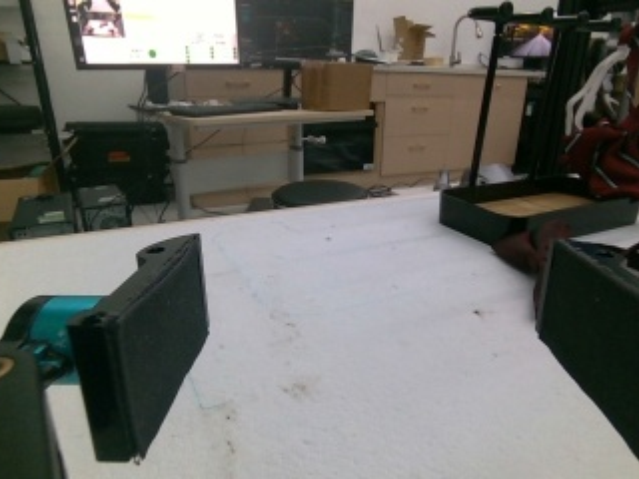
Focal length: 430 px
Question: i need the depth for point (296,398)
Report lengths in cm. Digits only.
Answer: 19.2

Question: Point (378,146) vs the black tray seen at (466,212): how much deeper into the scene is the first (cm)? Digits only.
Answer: 219.6

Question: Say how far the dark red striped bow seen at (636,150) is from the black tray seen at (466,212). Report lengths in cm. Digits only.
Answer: 19.8

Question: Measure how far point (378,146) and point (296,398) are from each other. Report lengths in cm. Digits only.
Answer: 249.8

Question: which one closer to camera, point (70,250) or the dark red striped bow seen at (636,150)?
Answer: point (70,250)

